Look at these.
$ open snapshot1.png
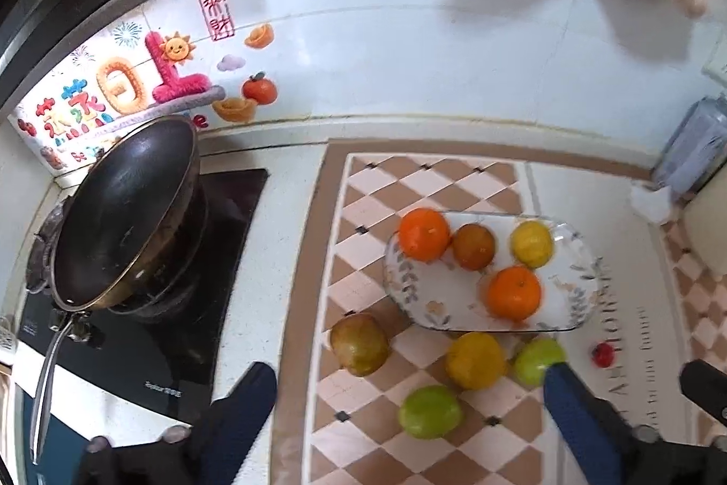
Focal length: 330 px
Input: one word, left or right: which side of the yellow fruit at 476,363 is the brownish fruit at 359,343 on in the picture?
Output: left
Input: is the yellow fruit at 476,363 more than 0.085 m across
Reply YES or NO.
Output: NO
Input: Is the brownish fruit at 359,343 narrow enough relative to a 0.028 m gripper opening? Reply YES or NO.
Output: NO
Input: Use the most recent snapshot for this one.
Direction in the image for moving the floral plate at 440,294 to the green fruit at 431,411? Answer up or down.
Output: down
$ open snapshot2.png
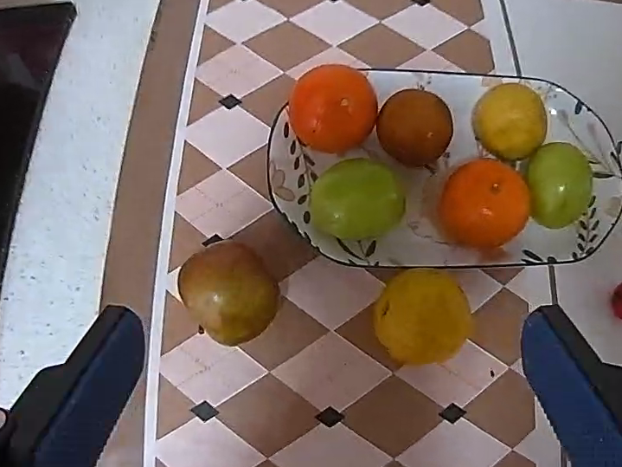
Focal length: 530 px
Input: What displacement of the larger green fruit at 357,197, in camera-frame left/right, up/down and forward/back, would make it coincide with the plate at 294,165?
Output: 0.043 m left / 0.019 m up / 0.057 m forward
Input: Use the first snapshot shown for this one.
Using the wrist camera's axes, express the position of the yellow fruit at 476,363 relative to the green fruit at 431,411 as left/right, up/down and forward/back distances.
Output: 0.044 m right / 0.045 m up / 0.013 m forward
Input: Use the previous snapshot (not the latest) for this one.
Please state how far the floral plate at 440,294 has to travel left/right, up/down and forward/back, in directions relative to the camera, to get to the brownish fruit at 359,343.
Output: 0.085 m left / 0.042 m down / 0.078 m back
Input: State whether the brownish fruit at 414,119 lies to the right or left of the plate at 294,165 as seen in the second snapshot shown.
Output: right
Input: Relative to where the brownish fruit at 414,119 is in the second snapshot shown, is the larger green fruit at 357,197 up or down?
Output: down
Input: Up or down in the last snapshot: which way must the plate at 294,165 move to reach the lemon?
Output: down
